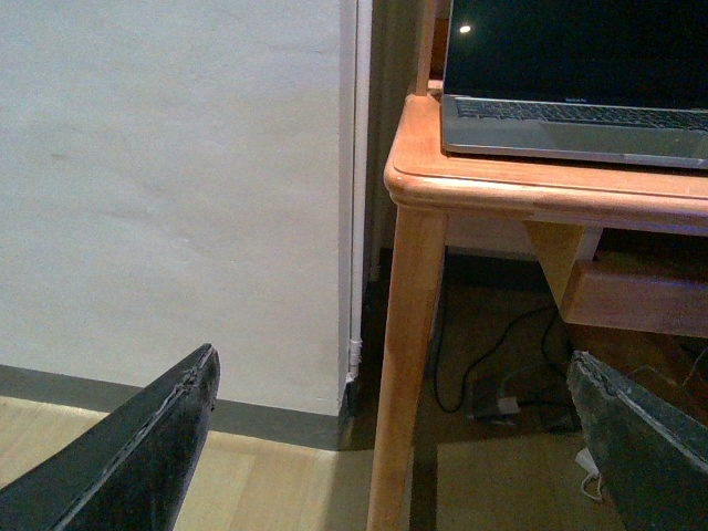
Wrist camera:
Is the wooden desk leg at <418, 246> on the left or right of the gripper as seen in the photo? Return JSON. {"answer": "right"}
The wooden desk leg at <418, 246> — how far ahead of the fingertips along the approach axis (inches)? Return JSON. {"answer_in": 9.3}
